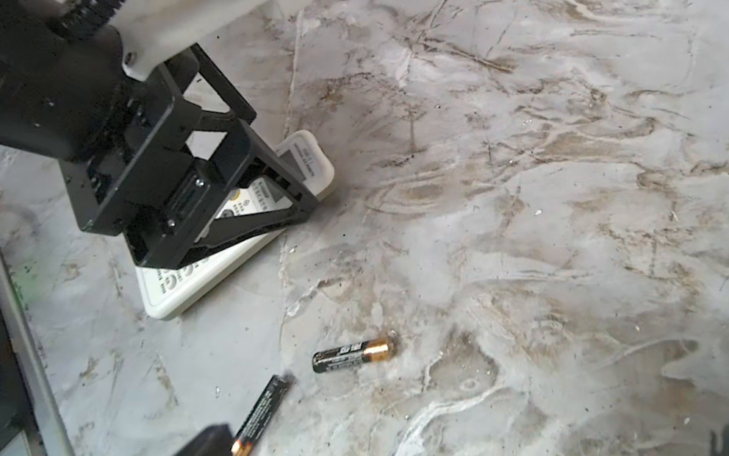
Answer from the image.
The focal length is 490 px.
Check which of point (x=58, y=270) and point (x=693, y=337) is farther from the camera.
Point (x=58, y=270) is further.
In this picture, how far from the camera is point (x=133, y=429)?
It's 329mm away.
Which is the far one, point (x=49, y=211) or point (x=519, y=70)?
Point (x=49, y=211) lies farther out.
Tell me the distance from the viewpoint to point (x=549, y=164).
Close to 272mm.
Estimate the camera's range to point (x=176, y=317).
The depth is 350mm.
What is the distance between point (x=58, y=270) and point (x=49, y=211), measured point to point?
It's about 61mm.
